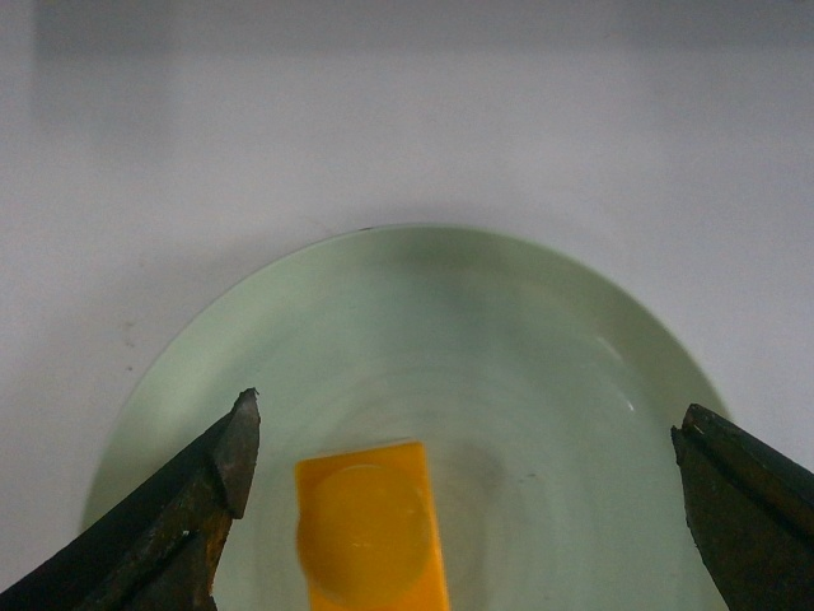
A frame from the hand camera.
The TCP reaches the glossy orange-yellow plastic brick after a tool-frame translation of 1 centimeter left, 1 centimeter down and 0 centimeters forward.
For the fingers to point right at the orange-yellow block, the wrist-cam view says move down.
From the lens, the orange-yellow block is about 9 centimeters away.
